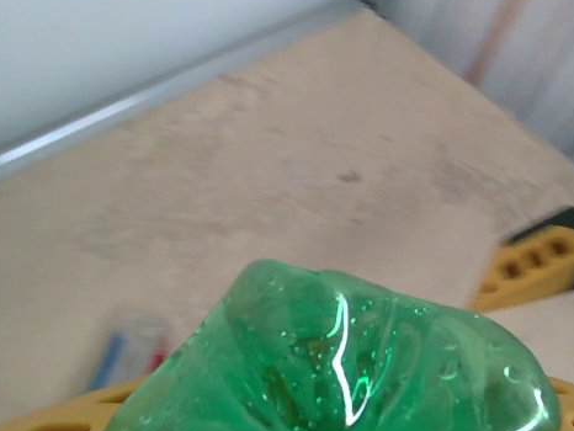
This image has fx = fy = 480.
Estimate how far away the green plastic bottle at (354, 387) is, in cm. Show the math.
True size ≈ 6.1 cm
Opposite edges: (139, 387), (551, 387)
Apparent size = 551 − 139 = 412 px
Depth = focal length × true size / apparent size = 480 × 6.1 / 412 = 7.1 cm
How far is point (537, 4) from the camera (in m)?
0.749
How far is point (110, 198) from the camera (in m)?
0.607
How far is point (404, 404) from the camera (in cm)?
6.5
